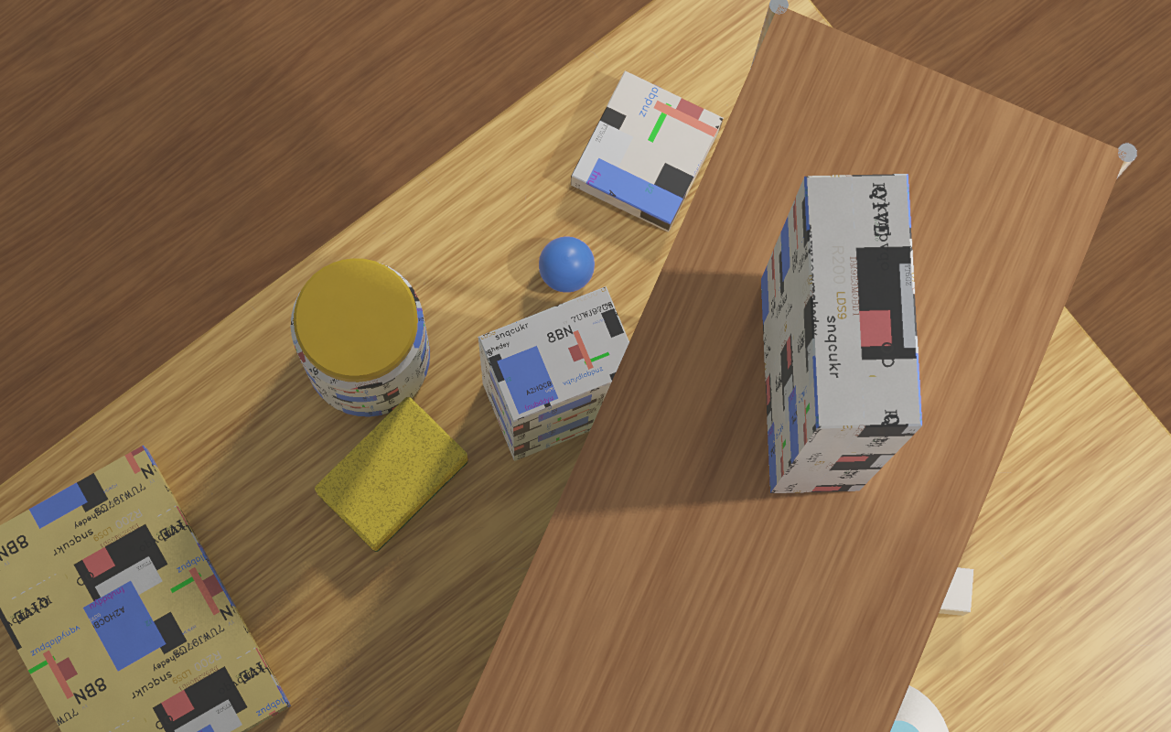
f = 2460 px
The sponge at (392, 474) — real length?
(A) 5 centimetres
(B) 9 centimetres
B
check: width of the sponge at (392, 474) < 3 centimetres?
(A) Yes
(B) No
B
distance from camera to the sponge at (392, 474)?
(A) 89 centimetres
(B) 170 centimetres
B
